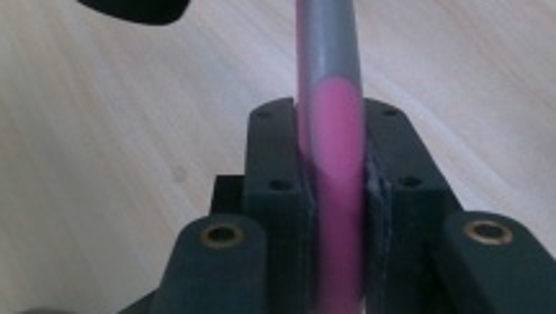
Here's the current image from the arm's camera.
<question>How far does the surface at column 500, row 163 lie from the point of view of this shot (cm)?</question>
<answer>17.8 centimeters.</answer>
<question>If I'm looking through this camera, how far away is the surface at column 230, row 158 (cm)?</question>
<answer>19.9 centimeters.</answer>
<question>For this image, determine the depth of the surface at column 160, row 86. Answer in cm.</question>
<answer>21.9 centimeters.</answer>
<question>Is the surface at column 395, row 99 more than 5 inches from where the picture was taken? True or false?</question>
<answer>True.</answer>
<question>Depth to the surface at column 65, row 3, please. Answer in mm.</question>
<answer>252 millimeters.</answer>
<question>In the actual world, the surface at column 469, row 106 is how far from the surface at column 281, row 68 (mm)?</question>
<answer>69 millimeters.</answer>
